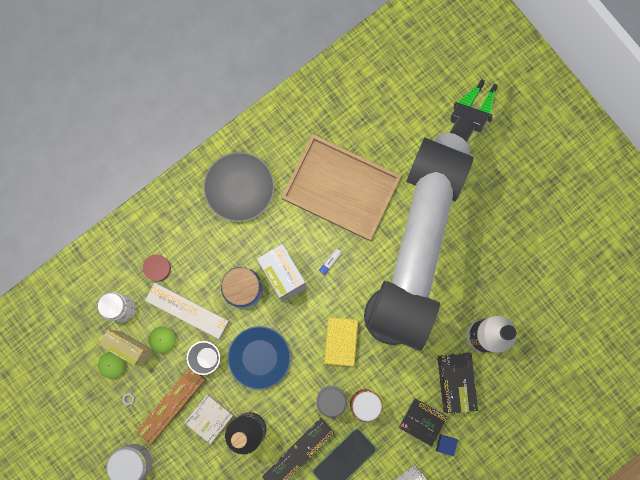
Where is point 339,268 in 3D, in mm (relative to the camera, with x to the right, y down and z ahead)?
(45, 66, 2245)

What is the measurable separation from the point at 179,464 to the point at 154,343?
28.0cm

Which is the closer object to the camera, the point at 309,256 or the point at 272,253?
the point at 272,253

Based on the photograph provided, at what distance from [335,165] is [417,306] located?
0.554 m

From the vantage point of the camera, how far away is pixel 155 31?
3.042m

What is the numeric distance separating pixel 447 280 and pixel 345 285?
23.5 centimetres

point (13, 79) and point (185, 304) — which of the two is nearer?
point (185, 304)

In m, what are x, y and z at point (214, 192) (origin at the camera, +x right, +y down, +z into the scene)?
(-0.243, -0.109, 2.246)

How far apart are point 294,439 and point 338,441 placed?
9.9 centimetres

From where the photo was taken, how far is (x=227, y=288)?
7.030 ft

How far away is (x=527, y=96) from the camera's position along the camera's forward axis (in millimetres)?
2293

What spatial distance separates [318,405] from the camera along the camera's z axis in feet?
6.794

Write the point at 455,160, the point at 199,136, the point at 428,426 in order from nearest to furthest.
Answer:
the point at 455,160
the point at 428,426
the point at 199,136

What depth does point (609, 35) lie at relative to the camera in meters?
2.022

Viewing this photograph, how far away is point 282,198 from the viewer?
2.244 meters

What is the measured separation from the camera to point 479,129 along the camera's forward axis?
208.0 centimetres

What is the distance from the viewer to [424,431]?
217.3 centimetres
